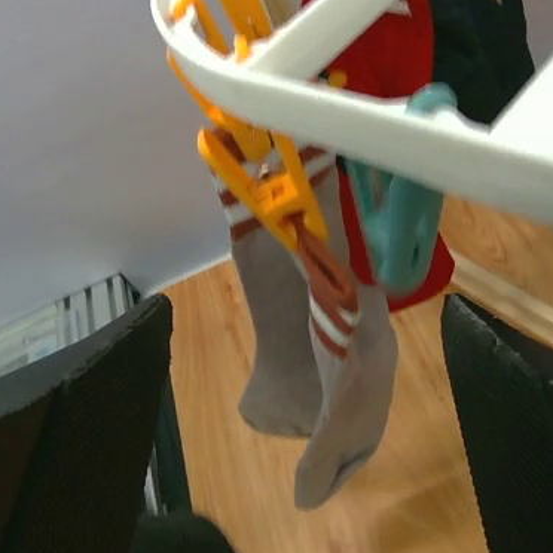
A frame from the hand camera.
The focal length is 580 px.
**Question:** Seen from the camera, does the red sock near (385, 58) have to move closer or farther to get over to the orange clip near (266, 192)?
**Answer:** Closer.

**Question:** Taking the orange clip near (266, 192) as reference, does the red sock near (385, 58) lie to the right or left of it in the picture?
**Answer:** Right.

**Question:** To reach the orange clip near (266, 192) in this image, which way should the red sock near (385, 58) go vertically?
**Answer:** Down.

